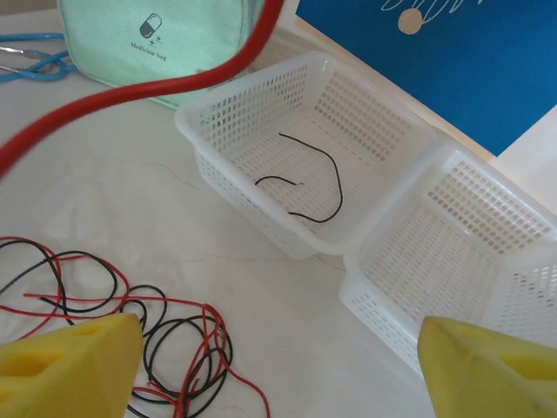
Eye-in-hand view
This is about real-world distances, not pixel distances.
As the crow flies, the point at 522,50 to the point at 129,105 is 559 mm.
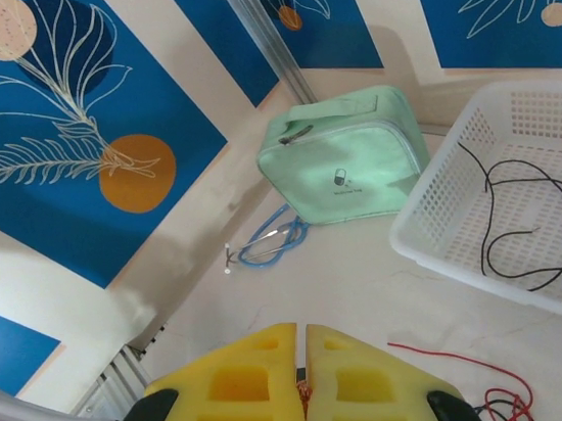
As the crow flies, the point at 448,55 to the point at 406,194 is 251 mm.
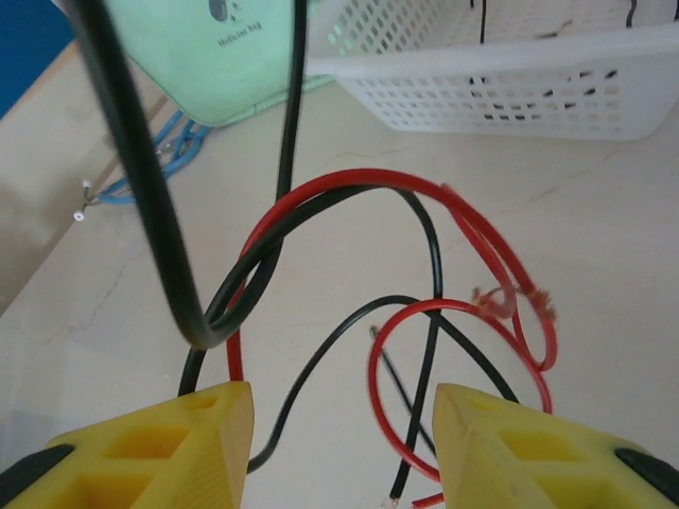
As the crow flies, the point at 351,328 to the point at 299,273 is 72 mm.
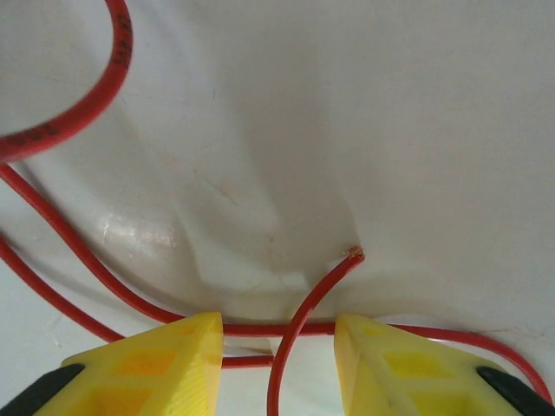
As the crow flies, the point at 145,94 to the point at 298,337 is 75 mm.
